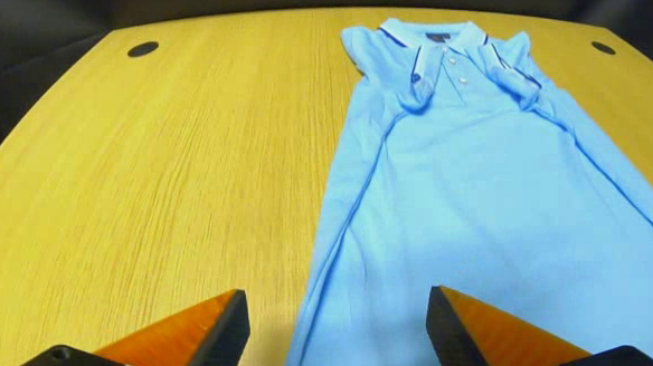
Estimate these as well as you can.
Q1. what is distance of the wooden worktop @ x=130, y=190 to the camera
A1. 28 cm.

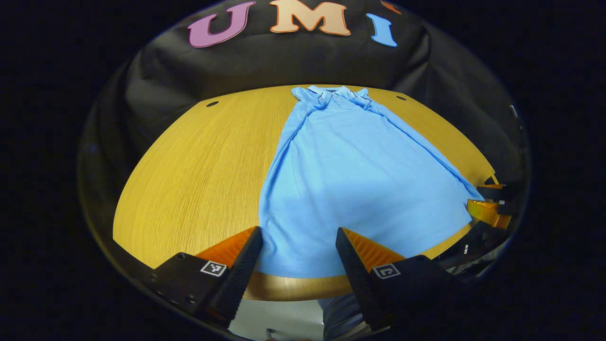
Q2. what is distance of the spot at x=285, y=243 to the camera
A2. 14 cm.

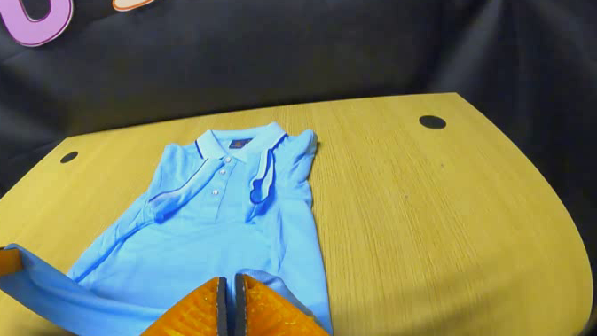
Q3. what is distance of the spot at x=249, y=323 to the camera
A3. 10 cm.

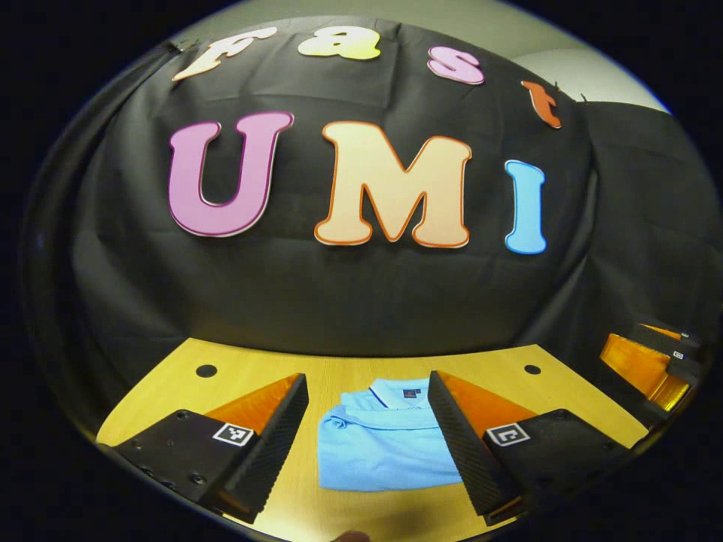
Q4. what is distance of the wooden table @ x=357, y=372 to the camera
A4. 51 cm.

